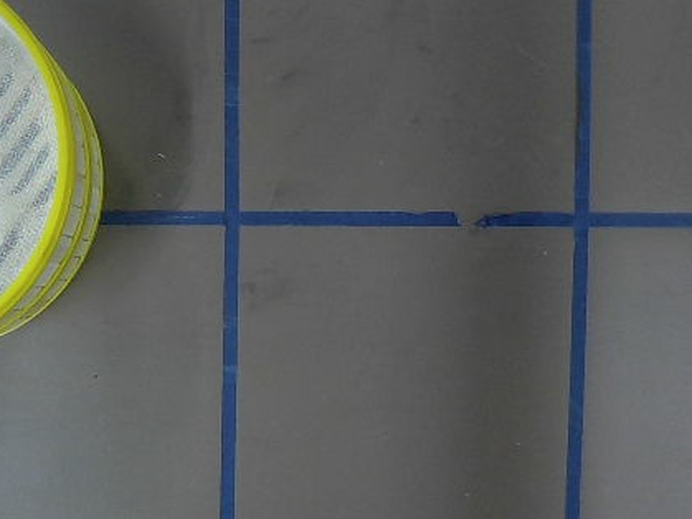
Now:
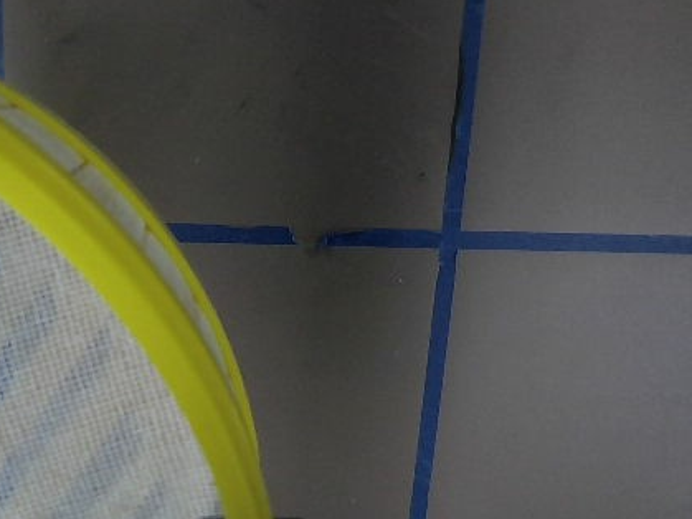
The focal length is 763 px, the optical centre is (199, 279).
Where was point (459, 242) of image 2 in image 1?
[589, 221]
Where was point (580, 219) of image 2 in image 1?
[683, 200]
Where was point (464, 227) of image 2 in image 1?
[592, 209]
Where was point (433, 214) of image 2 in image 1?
[566, 199]
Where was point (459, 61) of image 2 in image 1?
[577, 84]
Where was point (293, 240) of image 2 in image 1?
[458, 222]
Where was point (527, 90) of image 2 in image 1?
[630, 103]
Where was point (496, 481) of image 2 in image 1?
[639, 426]
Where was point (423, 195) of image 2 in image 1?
[558, 185]
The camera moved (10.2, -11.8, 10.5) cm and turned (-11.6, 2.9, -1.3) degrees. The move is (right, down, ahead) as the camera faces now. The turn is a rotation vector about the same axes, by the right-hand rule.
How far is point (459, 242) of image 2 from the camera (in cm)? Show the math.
Same point in image 1: (589, 221)
Lens distortion: small
Corrected for the turn = (589, 221) rotated by (11.6, -2.9, 1.3) degrees = (557, 73)
Shift in y = 73 - 242 = -169 px
Pixels from centre = 73 - 279 = -206 px
Depth = (focal length × move down - pixels from centre × move ahead) / shift = (763 × (-11.8) - (-206) × 10.5) / (-169) = (-9003.4 - (-2163)) / (-169) = -6840.4 / (-169) = 40.5 cm
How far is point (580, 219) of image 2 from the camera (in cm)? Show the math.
Same point in image 1: (683, 200)
Lens distortion: small
Corrected for the turn = (683, 200) rotated by (11.6, -2.9, 1.3) degrees = (652, 54)
Shift in y = 54 - 219 = -165 px
Pixels from centre = 54 - 279 = -225 px
Depth = (focal length × move down - pixels from centre × move ahead) / shift = (763 × (-11.8) - (-225) × 10.5) / (-165) = (-9003.4 - (-2362.5)) / (-165) = -6640.9 / (-165) = 40.2 cm
